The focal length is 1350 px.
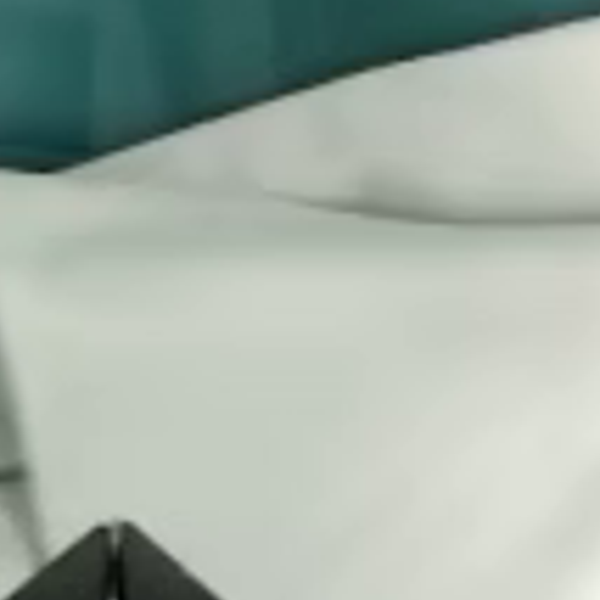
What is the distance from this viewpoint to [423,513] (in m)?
0.259

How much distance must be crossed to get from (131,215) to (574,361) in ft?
0.287

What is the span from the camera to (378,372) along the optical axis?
25.3cm

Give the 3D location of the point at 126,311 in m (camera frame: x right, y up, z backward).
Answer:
(-0.031, -0.002, -0.243)

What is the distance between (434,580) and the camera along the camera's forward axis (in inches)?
10.30

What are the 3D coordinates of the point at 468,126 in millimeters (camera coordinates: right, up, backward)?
(31, 32, -256)

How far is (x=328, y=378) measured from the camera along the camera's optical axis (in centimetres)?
25.2

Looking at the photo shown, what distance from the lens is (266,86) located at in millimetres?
252

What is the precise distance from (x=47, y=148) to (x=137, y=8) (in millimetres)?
30

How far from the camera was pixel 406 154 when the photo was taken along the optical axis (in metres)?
0.255

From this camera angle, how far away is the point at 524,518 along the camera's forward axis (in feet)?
0.862

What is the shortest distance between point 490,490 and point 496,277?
0.041 meters

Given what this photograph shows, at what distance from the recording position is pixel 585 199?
0.263 meters

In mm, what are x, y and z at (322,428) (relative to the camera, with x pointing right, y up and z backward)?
(4, -24, -253)

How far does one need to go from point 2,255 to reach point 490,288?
3.55 inches

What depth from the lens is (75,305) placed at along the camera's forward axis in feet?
0.793

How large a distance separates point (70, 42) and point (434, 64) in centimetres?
6.7

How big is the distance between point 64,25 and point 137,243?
0.137 ft
